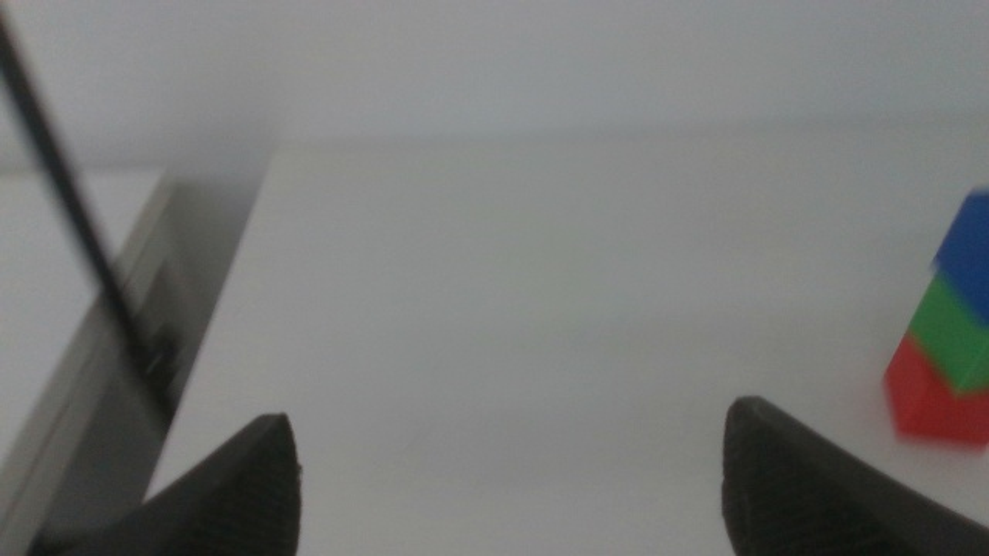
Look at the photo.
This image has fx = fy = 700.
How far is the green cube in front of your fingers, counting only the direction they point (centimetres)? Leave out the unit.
25.1
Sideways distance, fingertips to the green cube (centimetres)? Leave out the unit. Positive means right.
24.8
